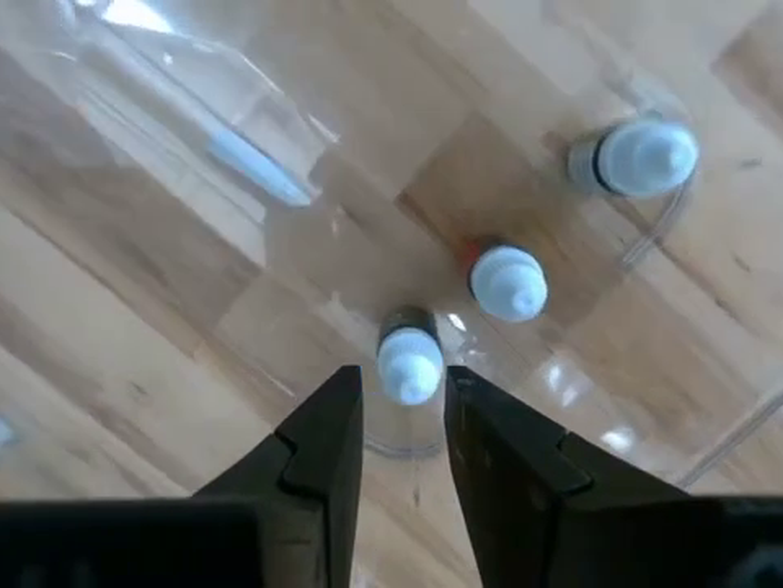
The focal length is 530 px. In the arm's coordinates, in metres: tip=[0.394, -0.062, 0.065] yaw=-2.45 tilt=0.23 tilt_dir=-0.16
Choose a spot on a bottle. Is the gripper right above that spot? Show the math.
Bottle: pixel (408, 360)
Spot straight below the gripper: (416, 334)
Offset right in the image ≈ -0.002 m
Offset up in the image ≈ -0.006 m
Image right, in the arm's axes = (cos(yaw), sin(yaw)) = (cos(-2.45), sin(-2.45)) = (-0.770, -0.638)
Image up, in the arm's axes = (-sin(yaw), cos(yaw)) = (0.638, -0.770)
Move = offset right × image right + offset up × image up = -0.002 × (-0.770, -0.638) + (-0.006) × (0.638, -0.770) = (-0.002, 0.006) m
Goal = tip + move = (0.394, -0.062) + (-0.002, 0.006) = (0.392, -0.056) m
Distance to move = √((-0.002)² + 0.006²) = 0.006 m
Lined up (within 0.02 m)? 0.006 < 0.02, so yes
